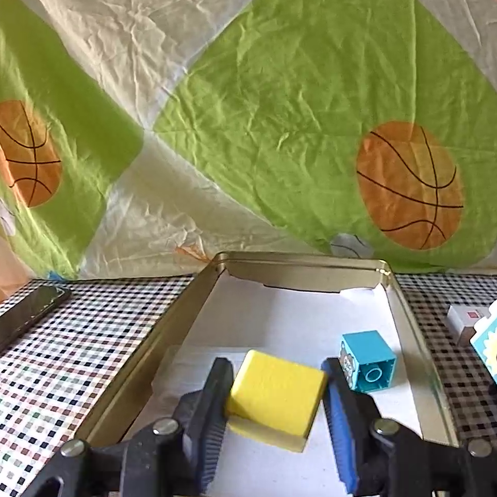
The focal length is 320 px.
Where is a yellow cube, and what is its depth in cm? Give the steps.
Pixel: (274, 399)
Edge pixels: (232, 386), (315, 414)
Size in pixels = √((315 - 232)² + (414 - 386)²) = 88 px
True size ≈ 2.8 cm
Distance = focal length · true size / size in pixels = 320 · 2.8 / 88 = 10.2 cm
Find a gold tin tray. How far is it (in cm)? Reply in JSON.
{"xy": [105, 425], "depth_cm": 15.4}
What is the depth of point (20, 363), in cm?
23.7
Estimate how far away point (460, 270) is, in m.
0.418
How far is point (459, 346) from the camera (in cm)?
27.7
